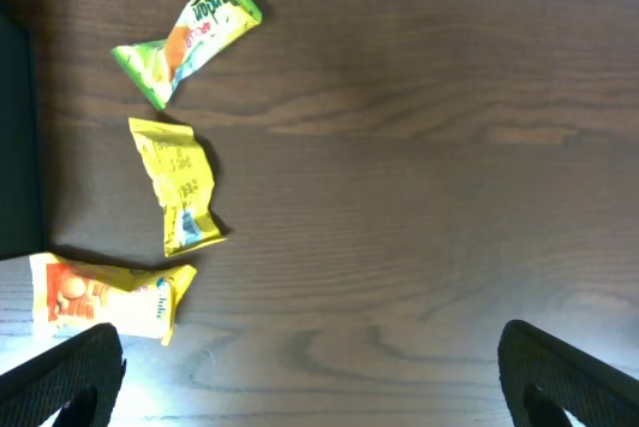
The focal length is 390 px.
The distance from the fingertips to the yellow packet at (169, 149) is 24.8 centimeters.
